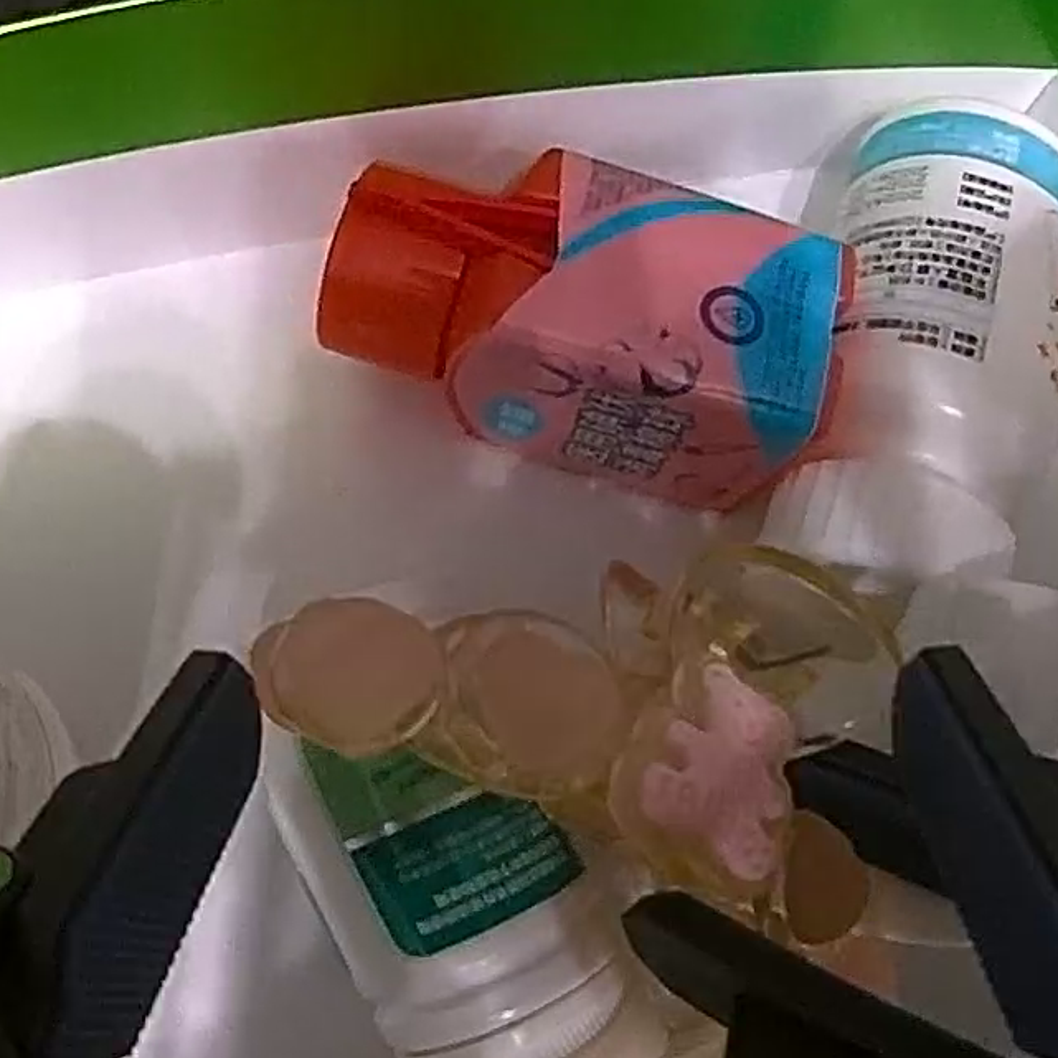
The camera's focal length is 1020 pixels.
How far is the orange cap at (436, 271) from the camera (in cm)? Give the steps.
Real size ≈ 3.0 cm
Opposite edges: (412, 374), (457, 186)
Size in the image = √((457 - 412)² + (374 - 186)²) = 193 px
Distance = focal length × real size / size in the image = 1020 × 3.0 / 193 = 15.9 cm
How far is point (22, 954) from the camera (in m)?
0.061
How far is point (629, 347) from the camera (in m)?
0.144
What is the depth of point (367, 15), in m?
0.144
